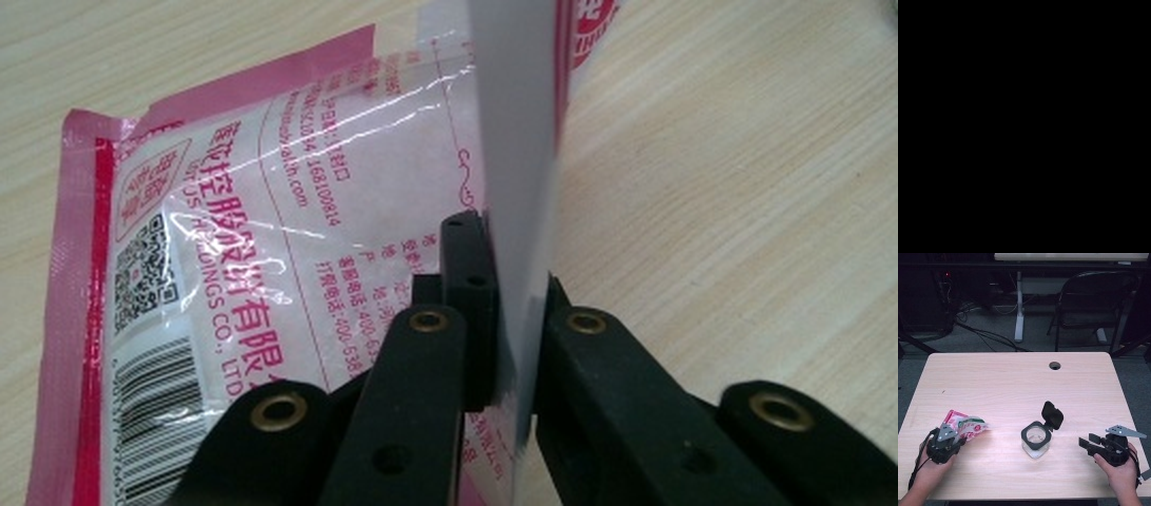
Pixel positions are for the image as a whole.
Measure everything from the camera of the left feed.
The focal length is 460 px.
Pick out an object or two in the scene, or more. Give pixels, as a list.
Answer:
- packet (320, 241)

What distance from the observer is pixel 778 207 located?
0.135m

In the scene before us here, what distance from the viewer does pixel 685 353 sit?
4.64 inches

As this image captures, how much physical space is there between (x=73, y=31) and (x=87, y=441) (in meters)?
0.167

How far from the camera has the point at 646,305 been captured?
12.4 centimetres

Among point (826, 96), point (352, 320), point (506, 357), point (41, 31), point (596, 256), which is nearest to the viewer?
point (506, 357)

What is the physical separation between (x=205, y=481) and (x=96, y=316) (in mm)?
110

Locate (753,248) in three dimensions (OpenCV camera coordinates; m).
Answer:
(0.086, -0.002, 0.130)

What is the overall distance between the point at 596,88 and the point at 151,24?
0.177 m

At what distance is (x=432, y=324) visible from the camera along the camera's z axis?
0.255 ft

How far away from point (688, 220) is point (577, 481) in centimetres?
9.5

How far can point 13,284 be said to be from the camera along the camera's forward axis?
0.447 feet

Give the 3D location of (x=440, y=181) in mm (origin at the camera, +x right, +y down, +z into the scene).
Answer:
(-2, -20, 131)

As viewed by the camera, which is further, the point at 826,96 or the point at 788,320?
the point at 826,96

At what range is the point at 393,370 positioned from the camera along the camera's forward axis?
0.064m

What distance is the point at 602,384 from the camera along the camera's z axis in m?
0.061

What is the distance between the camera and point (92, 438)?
113mm
